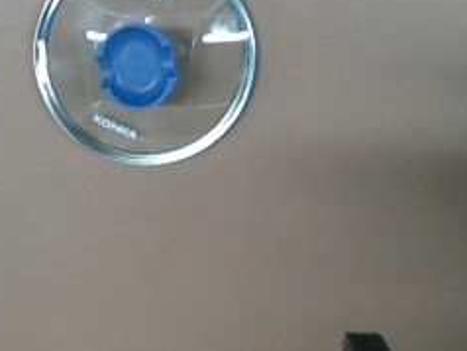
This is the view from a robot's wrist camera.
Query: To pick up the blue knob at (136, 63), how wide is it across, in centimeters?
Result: 5.8 centimeters
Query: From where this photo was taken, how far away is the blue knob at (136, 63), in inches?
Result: 21.5 inches
